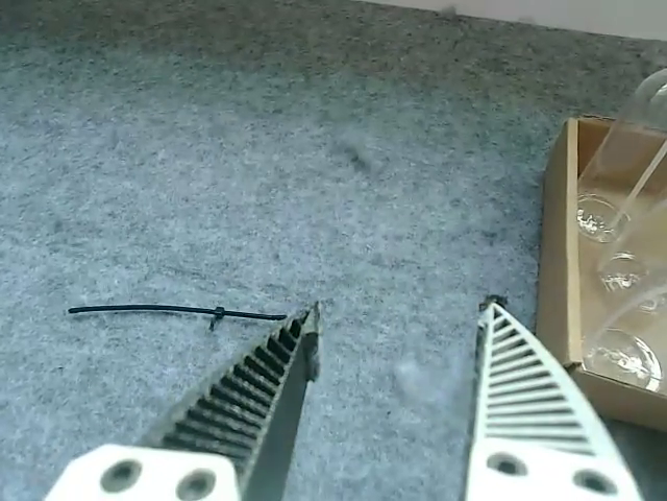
The distance between the lens and the table at [210, 157] is 299 mm.
Between the table at [210, 157] and the point at [102, 286], the distance is 103 mm.
Checking the point at [348, 344] against the point at [191, 210], the farther from the camera turns out to be the point at [191, 210].
Comparing how far the point at [559, 69] and the point at [239, 432] are from the camera, the farther is the point at [559, 69].
Along the camera's viewing axis, the point at [18, 396] is 214 mm out.
